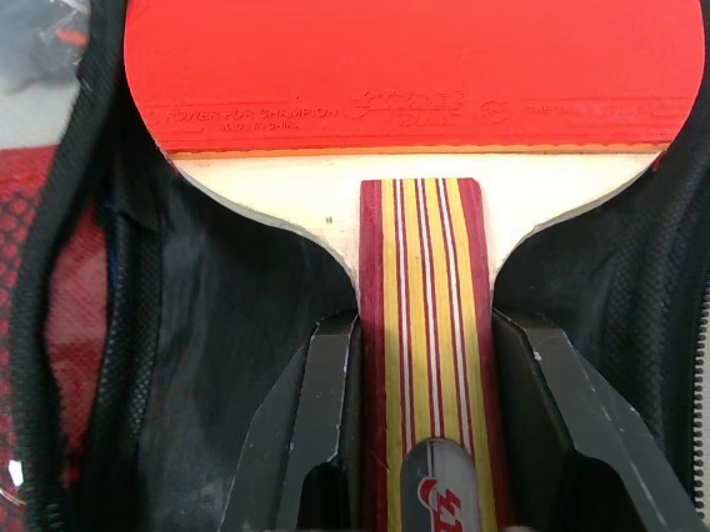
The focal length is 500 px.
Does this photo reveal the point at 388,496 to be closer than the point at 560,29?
Yes

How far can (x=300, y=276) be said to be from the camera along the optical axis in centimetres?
12.3

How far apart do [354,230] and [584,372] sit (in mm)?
50

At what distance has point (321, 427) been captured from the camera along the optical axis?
0.063 metres

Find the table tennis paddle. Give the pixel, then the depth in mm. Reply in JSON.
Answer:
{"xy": [409, 54], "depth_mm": 115}

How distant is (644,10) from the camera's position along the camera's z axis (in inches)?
4.60

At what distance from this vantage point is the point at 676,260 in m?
0.112

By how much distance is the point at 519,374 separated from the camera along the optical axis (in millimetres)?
75

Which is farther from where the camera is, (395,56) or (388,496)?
(395,56)

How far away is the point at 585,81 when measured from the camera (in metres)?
0.112

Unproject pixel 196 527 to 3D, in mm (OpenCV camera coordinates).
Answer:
(-33, 55, 103)

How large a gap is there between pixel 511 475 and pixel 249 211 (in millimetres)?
71

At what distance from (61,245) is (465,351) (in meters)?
0.098

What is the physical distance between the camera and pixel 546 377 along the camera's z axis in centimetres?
6.7

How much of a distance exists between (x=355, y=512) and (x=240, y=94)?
0.297 feet

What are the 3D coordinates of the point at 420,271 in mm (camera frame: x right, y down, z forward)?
(12, 1, 91)

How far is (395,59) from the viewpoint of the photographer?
0.115m
